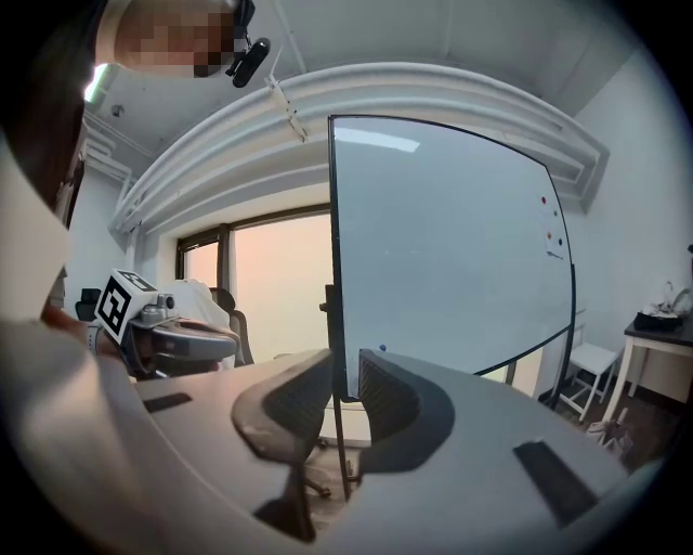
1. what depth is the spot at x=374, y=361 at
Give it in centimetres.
8.8 centimetres.
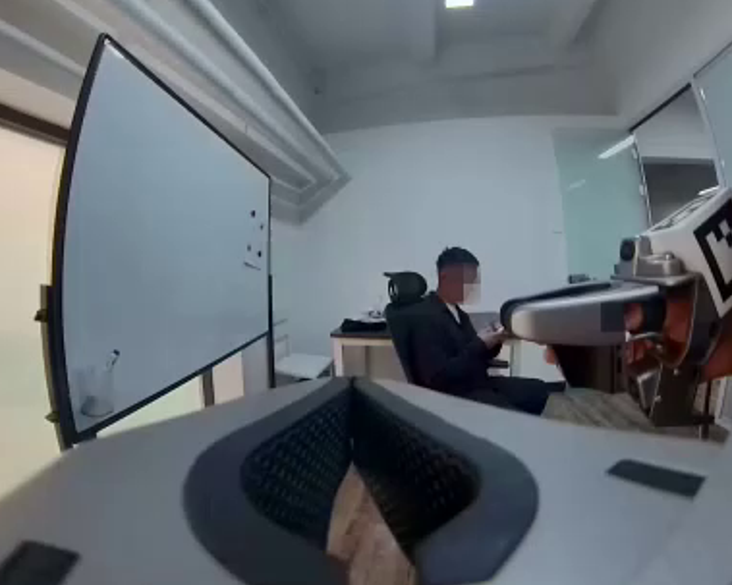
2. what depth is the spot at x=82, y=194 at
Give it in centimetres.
42.2 centimetres.
